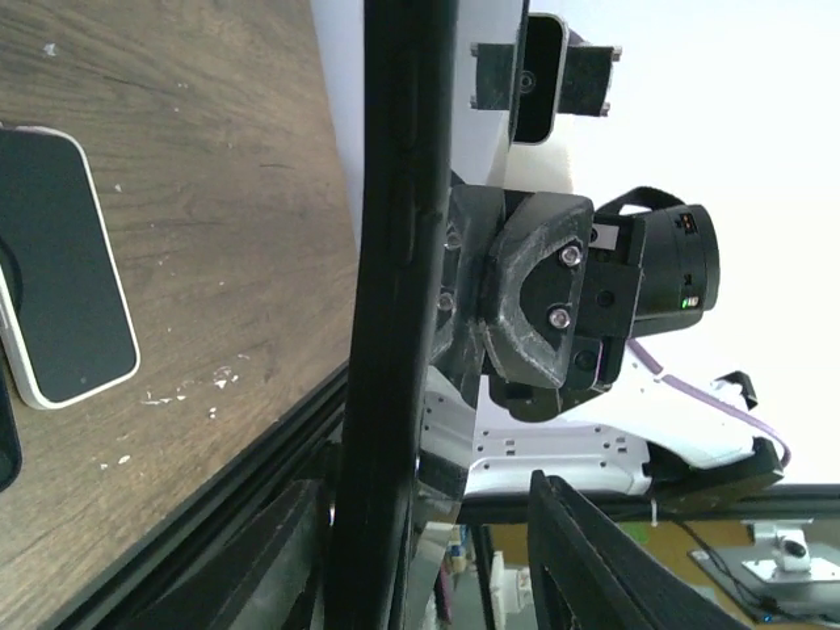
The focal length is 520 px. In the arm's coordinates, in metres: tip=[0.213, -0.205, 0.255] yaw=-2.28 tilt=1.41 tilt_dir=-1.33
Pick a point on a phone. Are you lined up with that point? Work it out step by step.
Phone: pixel (68, 335)
Spot straight below the gripper: left of the picture
Error right in the picture: about 0.095 m
Error up in the picture: about 0.115 m
Picture right, in the arm's axes = (cos(yaw), sin(yaw)) = (cos(-2.28), sin(-2.28)) = (-0.651, -0.759)
Picture up, in the arm's axes = (-sin(yaw), cos(yaw)) = (0.759, -0.651)
Move = error right * picture right + error up * picture up = 0.095 * (-0.651, -0.759) + 0.115 * (0.759, -0.651) = (0.025, -0.147) m
New position = tip + move = (0.213, -0.205) + (0.025, -0.147) = (0.238, -0.352) m
Distance to move = sqrt(0.025^2 + (-0.147)^2) = 0.149 m
Lined up (within 0.02 m)? 0.149 >= 0.02, so no
